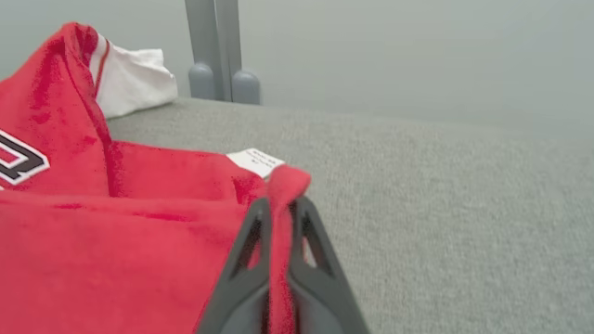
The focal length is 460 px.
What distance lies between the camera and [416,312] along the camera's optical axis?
8.51 inches

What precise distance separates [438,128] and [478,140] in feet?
0.098

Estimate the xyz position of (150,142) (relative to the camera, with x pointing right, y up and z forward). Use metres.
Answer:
(-0.102, 0.017, 0.313)

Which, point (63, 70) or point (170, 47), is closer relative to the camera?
point (63, 70)

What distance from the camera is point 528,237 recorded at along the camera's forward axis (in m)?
0.258

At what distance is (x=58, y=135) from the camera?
0.868ft

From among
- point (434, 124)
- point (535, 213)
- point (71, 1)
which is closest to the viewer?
point (535, 213)

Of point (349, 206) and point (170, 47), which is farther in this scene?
point (170, 47)

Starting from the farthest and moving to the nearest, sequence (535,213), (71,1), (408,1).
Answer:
(71,1) → (408,1) → (535,213)

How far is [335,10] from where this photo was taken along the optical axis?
58.2cm

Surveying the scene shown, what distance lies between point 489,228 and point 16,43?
2.439ft

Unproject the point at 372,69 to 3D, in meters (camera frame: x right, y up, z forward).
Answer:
(0.102, 0.131, 0.624)

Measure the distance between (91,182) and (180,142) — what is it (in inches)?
3.13

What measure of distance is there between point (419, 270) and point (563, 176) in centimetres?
14.0

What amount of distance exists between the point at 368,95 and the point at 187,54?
27.1 cm

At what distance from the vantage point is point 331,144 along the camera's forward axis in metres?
0.327

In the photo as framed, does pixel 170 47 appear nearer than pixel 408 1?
No

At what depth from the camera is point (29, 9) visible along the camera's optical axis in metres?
0.659

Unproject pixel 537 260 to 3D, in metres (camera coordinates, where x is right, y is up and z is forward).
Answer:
(0.126, -0.049, 0.245)

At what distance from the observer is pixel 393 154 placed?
319mm

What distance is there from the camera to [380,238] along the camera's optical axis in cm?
25.0

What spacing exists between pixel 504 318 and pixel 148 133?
0.249m

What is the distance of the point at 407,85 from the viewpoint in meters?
0.632
